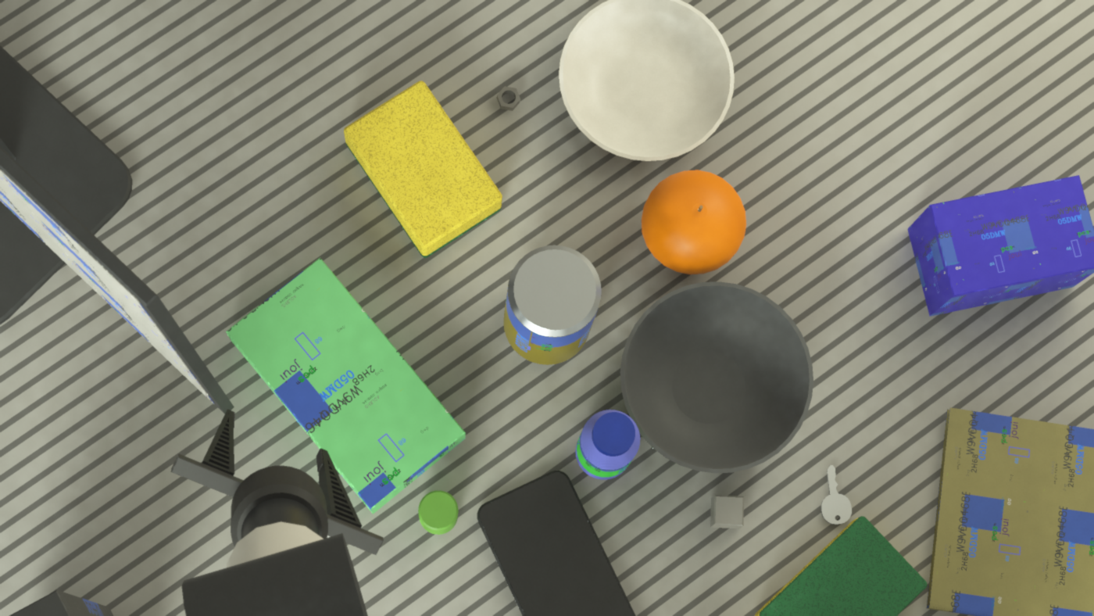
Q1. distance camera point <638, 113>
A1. 1.57 meters

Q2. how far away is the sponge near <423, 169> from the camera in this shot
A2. 1.52 meters

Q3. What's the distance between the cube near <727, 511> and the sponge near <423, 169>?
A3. 0.34 meters

